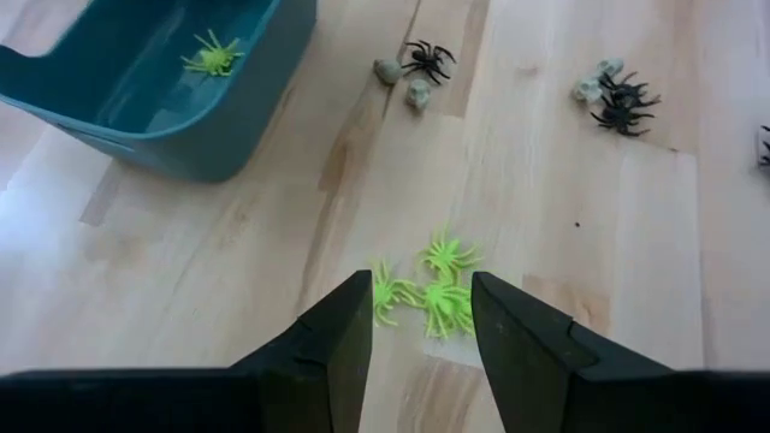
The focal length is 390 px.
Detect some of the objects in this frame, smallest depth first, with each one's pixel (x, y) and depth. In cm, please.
green plastic spider: [446, 304], 18.0 cm
green plastic spider: [388, 292], 18.2 cm
green plastic spider: [443, 256], 18.9 cm
teal plastic bin: [117, 82], 20.9 cm
small gray skull: [419, 90], 21.1 cm
black plastic spider: [620, 118], 21.9 cm
green plastic spider: [217, 59], 22.0 cm
small gray skull: [389, 72], 22.1 cm
small gray skull: [588, 89], 22.3 cm
black plastic spider: [622, 93], 22.3 cm
black plastic spider: [427, 58], 22.9 cm
small gray skull: [611, 66], 23.0 cm

